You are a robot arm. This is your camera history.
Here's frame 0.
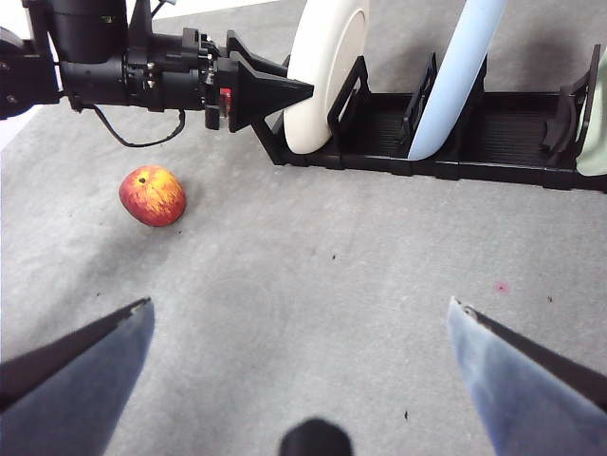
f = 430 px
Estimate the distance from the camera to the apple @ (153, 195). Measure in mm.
508mm.
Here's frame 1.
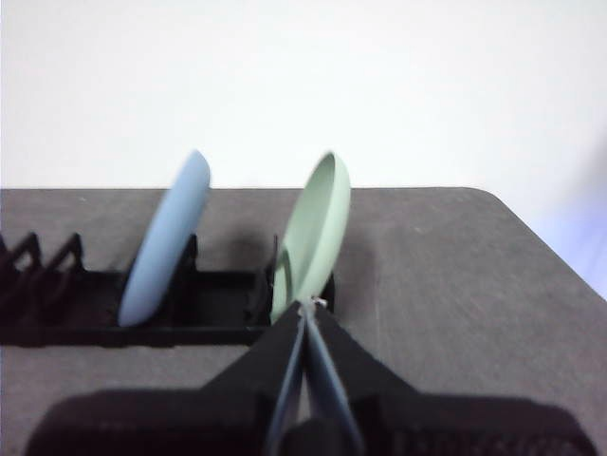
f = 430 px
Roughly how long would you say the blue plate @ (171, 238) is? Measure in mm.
180mm.
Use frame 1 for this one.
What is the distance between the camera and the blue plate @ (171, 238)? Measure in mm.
376mm.
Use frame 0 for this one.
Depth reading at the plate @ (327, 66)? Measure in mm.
397mm.
